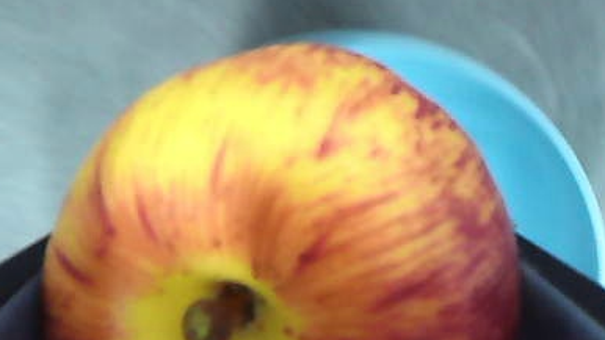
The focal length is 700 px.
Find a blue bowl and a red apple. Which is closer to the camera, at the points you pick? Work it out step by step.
Blue bowl: pixel (527, 144), depth ≈ 18.0 cm
Red apple: pixel (284, 271), depth ≈ 8.3 cm
Comparison: 8.3 < 18.0
Answer: red apple
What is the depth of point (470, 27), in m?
0.22
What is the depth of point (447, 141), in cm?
9.1
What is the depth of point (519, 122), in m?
0.18
